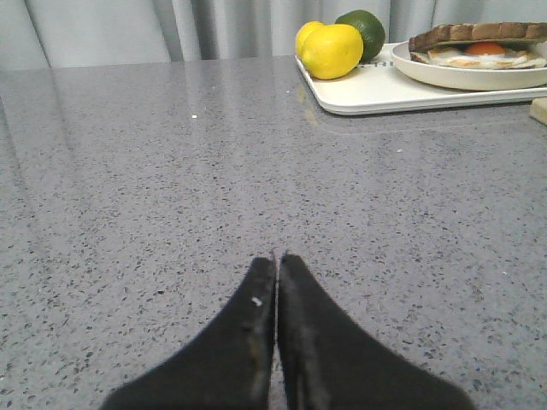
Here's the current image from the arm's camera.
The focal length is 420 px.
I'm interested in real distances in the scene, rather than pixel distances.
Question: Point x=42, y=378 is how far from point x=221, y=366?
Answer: 13.9 cm

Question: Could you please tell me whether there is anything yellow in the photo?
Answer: Yes, there are yellow lemon-like fruits near the top.

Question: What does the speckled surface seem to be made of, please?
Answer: It seems to be made of stone, such as granite, or a laminate that imitates it.

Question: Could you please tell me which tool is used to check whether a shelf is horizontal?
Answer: A spirit level

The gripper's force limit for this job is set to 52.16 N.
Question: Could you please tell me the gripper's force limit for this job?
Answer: The gripper's force limit is 52.16 N.

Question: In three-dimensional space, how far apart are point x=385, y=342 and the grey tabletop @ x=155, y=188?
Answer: 19.4 cm

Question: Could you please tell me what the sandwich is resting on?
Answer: The sandwich is on a white plate.

